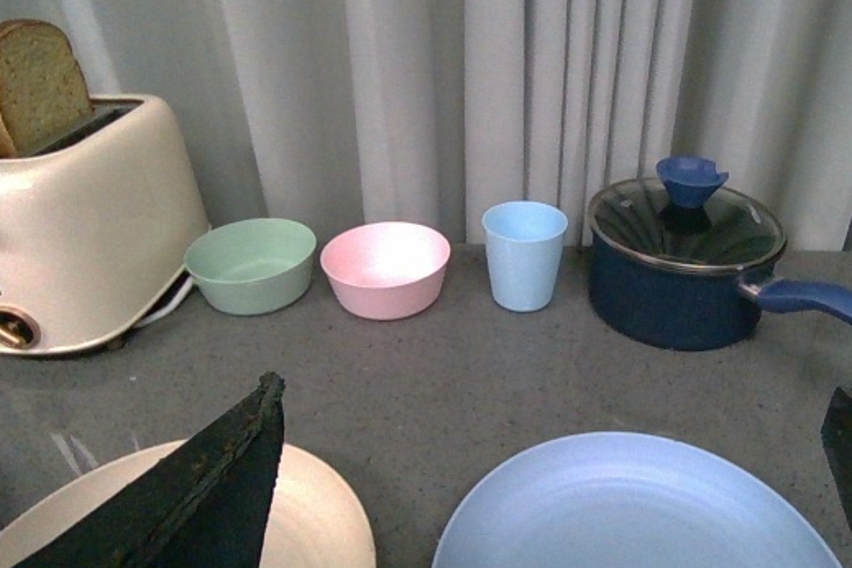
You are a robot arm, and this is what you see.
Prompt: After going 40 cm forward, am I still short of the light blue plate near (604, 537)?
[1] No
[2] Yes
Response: [1] No

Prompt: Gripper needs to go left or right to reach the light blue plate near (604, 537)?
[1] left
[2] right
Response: [2] right

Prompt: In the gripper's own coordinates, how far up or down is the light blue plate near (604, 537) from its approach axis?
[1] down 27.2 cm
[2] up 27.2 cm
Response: [1] down 27.2 cm

